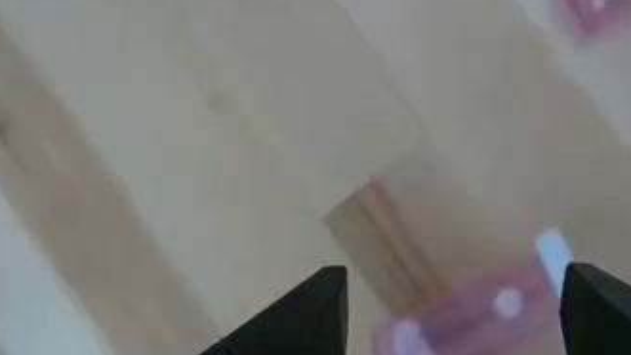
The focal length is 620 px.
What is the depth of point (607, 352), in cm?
8.6
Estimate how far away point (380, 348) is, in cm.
19.4
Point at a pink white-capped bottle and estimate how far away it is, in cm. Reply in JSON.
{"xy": [460, 333], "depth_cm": 17.9}
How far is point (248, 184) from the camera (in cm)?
19.8
